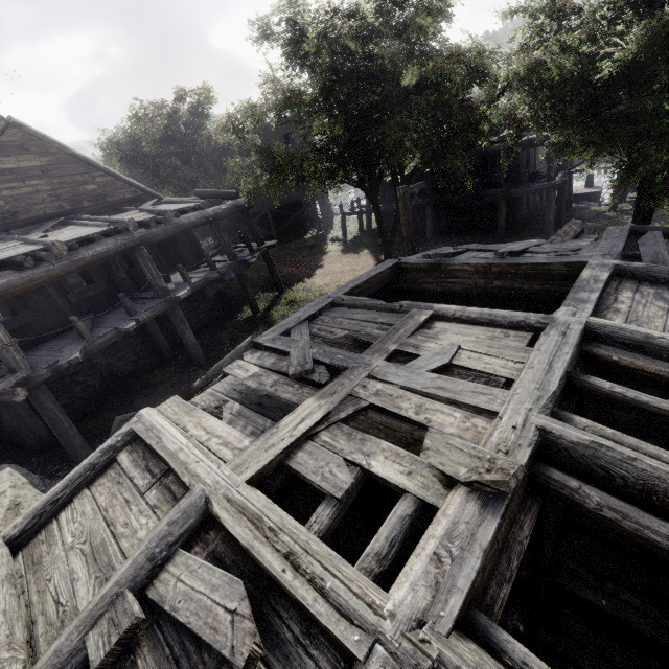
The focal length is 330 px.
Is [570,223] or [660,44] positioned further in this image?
[570,223]

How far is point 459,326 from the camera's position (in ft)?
17.9

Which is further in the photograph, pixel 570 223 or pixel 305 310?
pixel 570 223

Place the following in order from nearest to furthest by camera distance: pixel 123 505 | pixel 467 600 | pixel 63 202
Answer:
pixel 467 600 → pixel 123 505 → pixel 63 202

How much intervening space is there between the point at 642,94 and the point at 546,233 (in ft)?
39.6

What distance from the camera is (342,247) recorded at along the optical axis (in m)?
24.8

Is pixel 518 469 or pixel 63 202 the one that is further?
pixel 63 202

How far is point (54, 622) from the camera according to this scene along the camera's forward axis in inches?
120

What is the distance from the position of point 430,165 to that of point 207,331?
45.3 ft

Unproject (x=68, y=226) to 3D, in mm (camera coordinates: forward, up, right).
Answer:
(10750, 3477, -8550)

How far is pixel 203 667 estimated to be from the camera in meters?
2.42

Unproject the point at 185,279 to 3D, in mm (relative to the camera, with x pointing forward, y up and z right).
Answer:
(12672, 2079, -5643)

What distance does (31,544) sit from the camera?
13.1ft

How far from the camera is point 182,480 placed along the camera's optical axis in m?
3.74

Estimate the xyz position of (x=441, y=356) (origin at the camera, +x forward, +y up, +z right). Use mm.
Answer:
(4664, -313, 1494)

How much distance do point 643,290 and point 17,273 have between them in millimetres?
13079

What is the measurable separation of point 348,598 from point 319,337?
441cm

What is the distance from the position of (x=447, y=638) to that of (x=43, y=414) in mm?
10142

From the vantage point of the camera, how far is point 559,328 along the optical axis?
4531mm

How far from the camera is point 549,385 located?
12.2 feet

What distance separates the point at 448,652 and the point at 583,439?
85.5 inches

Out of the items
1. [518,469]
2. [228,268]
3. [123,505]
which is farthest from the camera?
[228,268]

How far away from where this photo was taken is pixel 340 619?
2.22 metres
